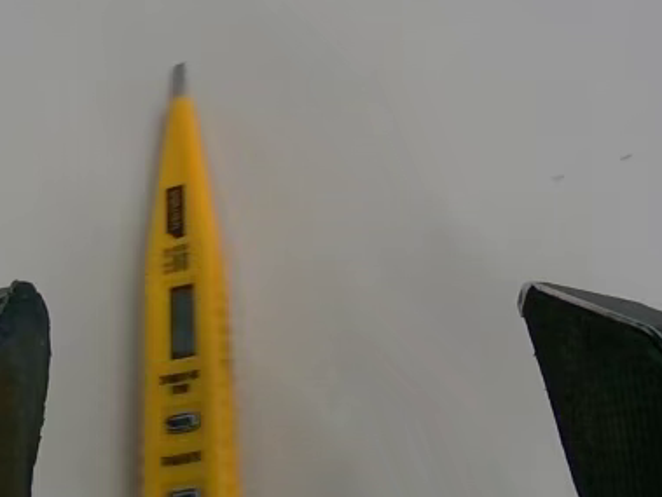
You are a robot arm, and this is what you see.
the yellow tester pen at (184, 382) distance from the spot at (369, 224): 6 centimeters.
depth reading for the yellow tester pen at (184, 382): 13 centimeters.
camera proximity the spot at (369, 224) vs the spot at (16, 424): The spot at (16, 424).
